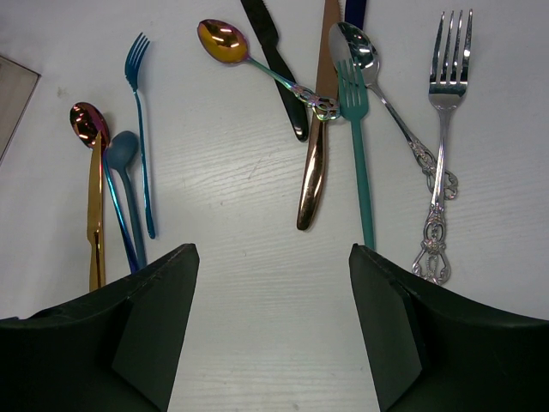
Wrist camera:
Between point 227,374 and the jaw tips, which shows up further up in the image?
The jaw tips.

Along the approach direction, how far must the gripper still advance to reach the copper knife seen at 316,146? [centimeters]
About 13.8 cm.

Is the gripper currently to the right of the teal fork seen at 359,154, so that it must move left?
No.

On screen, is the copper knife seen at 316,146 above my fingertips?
Yes.

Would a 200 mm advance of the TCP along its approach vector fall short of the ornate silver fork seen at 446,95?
No.

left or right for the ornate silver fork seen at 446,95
Right.

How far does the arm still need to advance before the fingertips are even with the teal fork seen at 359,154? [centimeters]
About 12.2 cm.

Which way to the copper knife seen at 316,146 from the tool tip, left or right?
Right.

